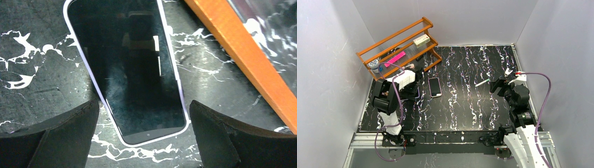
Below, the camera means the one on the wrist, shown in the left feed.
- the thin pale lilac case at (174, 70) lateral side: Right
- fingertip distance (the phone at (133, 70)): 4 centimetres
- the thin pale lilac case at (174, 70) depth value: 14 centimetres
